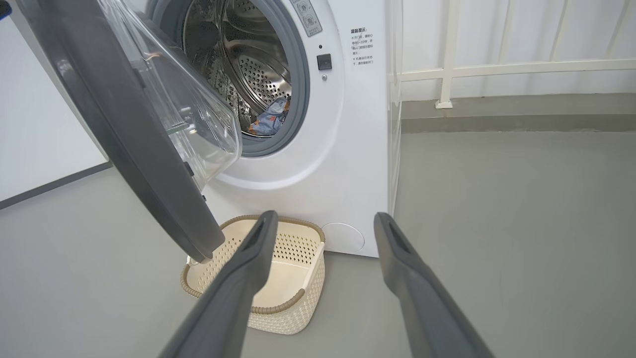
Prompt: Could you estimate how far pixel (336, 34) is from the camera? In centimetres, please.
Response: Estimated at 33.2 cm.

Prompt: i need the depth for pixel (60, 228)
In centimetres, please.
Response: 97.4 cm or so.

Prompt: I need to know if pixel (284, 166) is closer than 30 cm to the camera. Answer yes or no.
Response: no

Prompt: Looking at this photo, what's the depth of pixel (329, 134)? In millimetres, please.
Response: It's 433 mm away.

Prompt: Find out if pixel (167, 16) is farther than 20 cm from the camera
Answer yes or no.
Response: yes

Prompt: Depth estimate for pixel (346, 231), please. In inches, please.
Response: Around 21.2 in.

